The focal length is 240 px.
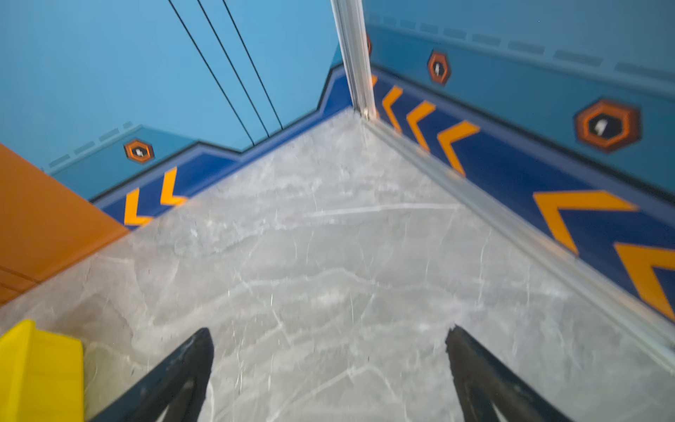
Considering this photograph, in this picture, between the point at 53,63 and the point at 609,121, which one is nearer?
the point at 609,121

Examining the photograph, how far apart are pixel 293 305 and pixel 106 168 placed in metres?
0.432

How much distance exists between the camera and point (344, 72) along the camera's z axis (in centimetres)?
52.6

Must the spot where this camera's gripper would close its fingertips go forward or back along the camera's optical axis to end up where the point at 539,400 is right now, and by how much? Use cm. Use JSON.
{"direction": "back", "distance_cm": 3.5}

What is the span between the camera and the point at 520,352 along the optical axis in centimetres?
21.2

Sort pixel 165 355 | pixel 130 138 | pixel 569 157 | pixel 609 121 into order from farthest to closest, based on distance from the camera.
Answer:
1. pixel 130 138
2. pixel 165 355
3. pixel 569 157
4. pixel 609 121

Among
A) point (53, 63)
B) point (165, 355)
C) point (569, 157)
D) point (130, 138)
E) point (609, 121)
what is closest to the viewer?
point (609, 121)

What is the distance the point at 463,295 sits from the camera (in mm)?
251

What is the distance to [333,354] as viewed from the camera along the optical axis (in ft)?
0.826

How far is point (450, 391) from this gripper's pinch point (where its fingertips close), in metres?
0.189

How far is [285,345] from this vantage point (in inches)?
10.67

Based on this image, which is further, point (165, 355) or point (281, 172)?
point (281, 172)

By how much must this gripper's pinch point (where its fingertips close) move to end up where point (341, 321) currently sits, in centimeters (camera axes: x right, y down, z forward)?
(1.3, 7.4, 17.5)

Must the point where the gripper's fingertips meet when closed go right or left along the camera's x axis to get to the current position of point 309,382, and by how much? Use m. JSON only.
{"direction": "left", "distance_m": 0.021}

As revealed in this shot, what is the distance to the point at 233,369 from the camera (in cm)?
27.0

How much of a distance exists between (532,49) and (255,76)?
0.423m

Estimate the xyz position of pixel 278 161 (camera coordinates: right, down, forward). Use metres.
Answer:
(-0.109, -0.085, 0.489)

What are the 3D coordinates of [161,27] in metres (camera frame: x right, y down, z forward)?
(-0.265, -0.259, 0.368)

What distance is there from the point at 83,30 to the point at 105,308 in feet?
1.284

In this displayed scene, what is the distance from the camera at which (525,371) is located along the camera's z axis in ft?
0.670

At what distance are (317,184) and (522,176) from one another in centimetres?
29.1

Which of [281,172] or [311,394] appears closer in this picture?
[311,394]

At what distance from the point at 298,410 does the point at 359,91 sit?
20.99 inches

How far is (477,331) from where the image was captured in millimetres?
230

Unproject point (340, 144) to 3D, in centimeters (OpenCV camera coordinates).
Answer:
(1.8, -11.1, 46.4)

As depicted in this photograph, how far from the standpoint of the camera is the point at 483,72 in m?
0.278

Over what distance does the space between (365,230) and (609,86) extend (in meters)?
0.258
